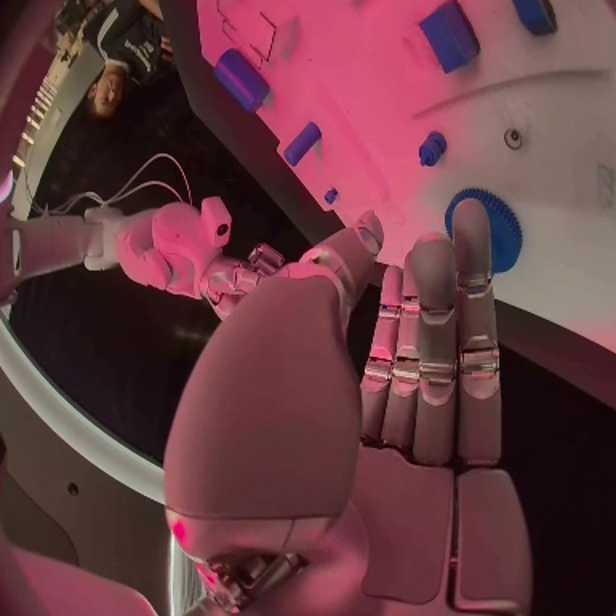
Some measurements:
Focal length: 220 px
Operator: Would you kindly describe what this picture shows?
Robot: A robotic hand reaches towards a pale, pink-lit surface with several blue and purple-blue objects on it, while another robotic hand and a person are visible to the left.
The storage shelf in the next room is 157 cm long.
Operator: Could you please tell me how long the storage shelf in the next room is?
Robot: 157 cm
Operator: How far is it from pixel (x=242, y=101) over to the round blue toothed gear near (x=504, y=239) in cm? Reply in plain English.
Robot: Estimated: 26.7 centimetres.
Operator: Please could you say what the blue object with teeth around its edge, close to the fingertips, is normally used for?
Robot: It is normally used to pass turning motion to other parts of a machine.
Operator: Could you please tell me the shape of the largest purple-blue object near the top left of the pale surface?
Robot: Roughly a cylinder
